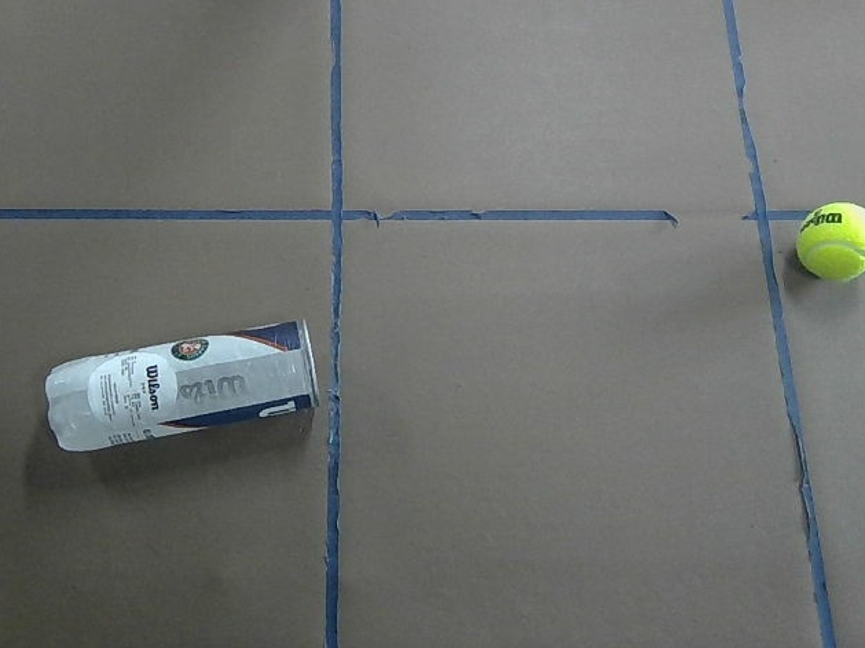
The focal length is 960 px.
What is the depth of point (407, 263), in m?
0.883
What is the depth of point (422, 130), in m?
0.932
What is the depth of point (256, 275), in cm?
87.6
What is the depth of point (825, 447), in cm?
82.2
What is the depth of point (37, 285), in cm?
86.6
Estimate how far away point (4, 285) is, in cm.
86.6
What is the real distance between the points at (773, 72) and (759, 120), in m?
0.059
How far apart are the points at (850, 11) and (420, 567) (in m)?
0.715
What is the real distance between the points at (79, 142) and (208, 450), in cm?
33.5
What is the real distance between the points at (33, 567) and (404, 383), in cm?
34.4
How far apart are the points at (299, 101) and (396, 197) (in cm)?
14.2
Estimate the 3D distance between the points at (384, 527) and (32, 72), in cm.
56.0
